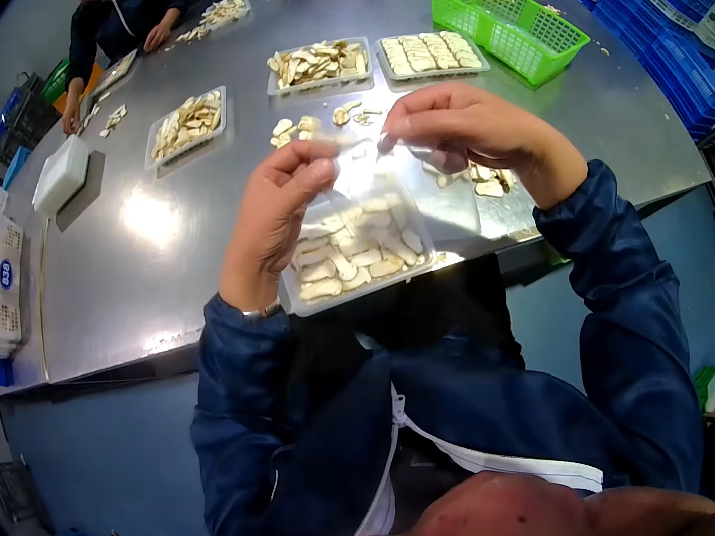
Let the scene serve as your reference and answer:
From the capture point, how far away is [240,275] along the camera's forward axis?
269mm

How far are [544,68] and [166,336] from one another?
2.888 ft

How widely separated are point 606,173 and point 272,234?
29.9cm

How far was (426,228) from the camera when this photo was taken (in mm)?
426

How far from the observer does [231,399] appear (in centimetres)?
28.6

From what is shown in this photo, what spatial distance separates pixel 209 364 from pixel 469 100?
0.338m

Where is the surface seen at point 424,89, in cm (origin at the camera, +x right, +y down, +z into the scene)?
(4.9, -14.3, 21.3)

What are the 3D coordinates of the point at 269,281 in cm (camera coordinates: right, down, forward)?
(-8.4, 1.3, 29.0)

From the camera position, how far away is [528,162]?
0.733 feet

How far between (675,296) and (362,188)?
1.451ft

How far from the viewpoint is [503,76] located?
51.0 cm

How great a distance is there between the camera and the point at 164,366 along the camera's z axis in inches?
38.23

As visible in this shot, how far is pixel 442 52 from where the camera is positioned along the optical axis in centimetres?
49.9

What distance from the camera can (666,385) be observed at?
13.4 cm

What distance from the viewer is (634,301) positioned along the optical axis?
196 millimetres

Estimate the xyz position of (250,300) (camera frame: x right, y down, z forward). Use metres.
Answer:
(-0.102, 0.030, 0.281)
